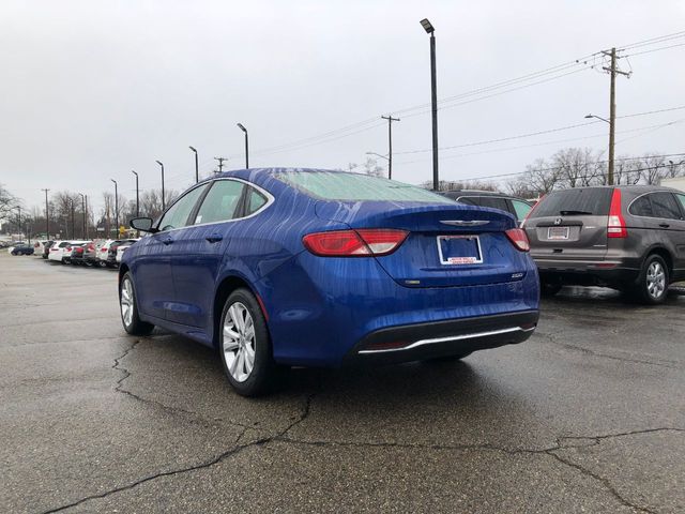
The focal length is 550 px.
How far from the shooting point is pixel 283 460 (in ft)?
8.86

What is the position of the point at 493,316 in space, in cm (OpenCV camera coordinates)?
(93, 37, 338)

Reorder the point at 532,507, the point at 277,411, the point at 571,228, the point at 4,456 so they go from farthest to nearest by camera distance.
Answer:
the point at 571,228, the point at 277,411, the point at 4,456, the point at 532,507

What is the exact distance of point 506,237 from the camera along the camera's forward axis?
3686 millimetres

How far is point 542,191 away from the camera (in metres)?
73.4

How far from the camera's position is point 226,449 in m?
2.83

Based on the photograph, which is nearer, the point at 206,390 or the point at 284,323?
the point at 284,323

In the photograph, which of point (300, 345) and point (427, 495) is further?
point (300, 345)

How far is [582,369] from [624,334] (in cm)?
169

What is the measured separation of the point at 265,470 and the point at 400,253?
4.42 feet

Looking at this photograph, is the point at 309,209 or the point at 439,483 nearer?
the point at 439,483

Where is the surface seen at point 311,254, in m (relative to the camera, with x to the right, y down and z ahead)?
(-0.17, -0.02, 3.10)

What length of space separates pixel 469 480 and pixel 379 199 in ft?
5.88

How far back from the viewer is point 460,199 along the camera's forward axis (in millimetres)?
9859

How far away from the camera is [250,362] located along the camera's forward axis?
3590 millimetres

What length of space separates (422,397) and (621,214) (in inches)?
197

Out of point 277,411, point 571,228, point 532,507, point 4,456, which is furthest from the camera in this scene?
point 571,228

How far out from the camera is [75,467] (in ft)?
8.66

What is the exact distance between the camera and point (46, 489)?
2.42 meters

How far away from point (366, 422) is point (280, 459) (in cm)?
67

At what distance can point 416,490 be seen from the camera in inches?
94.0

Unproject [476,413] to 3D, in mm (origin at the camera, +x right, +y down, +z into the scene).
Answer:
(815, 951, 3334)

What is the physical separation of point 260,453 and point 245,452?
8 cm
